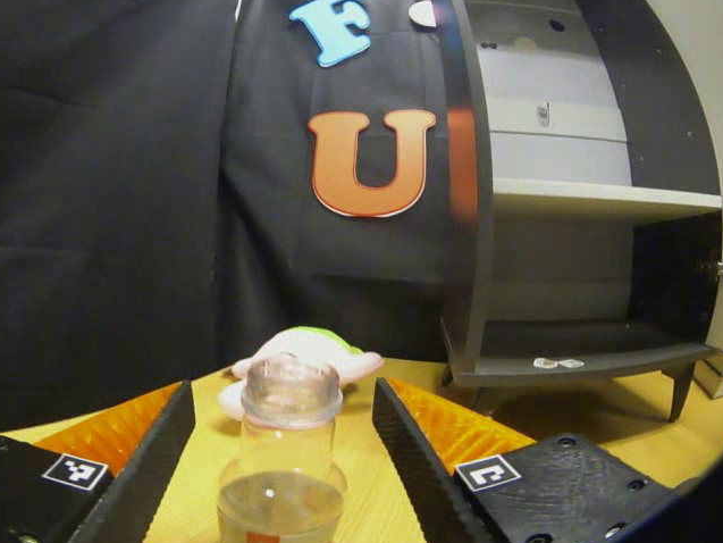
Quick one: depth of the spot at <580, 133> in cm? Use a full sentence.
The picture puts the spot at <580, 133> at a depth of 49.1 cm.
is the spot at <509, 199> behind the spot at <548, 315> depth-wise
Return a boolean.
False
Check whether the distance from the camera to the spot at <103, 68> exceeds 30 cm. Return a boolean.
True
The spot at <549, 342> — depth in cm? Use a full sentence.
The z-distance from the camera to the spot at <549, 342> is 38.5 cm.
What depth would a depth sensor at the camera report for the spot at <347, 260> in cm? Use a full sentence.
The spot at <347, 260> has a depth from the camera of 76.2 cm.
